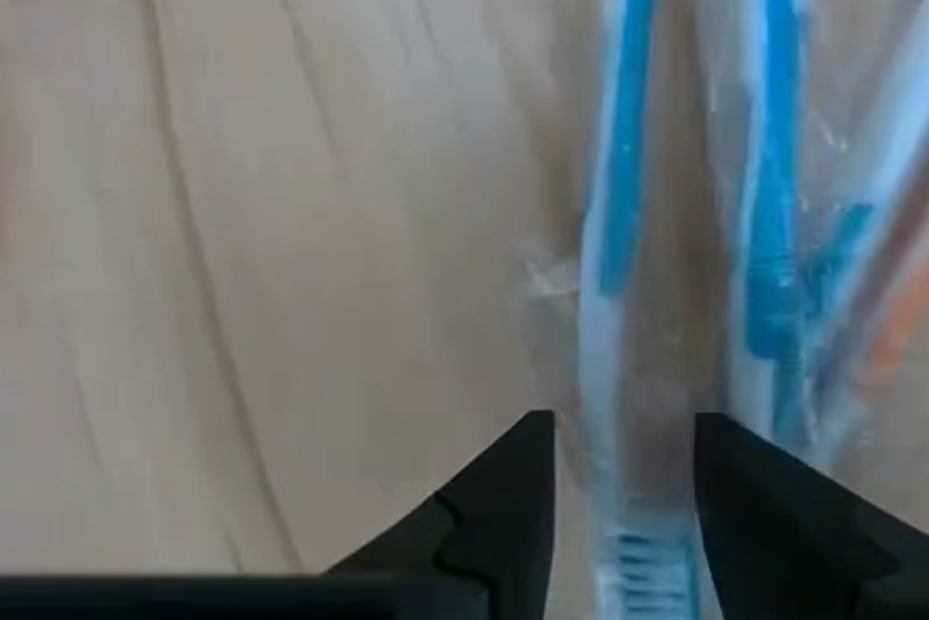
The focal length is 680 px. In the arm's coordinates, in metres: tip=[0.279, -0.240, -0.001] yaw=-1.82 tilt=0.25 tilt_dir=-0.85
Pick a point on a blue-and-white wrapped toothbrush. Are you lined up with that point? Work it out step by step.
Blue-and-white wrapped toothbrush: pixel (612, 258)
Going straight down, the gripper lands at: (617, 427)
Gap right in the picture ≈ -0.001 m
Gap up in the picture ≈ 0.029 m
Picture right, in the arm's axes = (cos(yaw), sin(yaw)) = (cos(-1.82), sin(-1.82)) = (-0.247, -0.969)
Picture up, in the arm's axes = (-sin(yaw), cos(yaw)) = (0.969, -0.247)
Move = gap right × picture right + gap up × picture up = -0.001 × (-0.247, -0.969) + 0.029 × (0.969, -0.247) = (0.028, -0.006) m
Target = tip + move = (0.279, -0.240) + (0.028, -0.006) = (0.307, -0.246) m
Length of the move = √(0.028² + (-0.006)²) = 0.029 m
Lined up (within 0.02 m)? 0.029 ≥ 0.02, so no
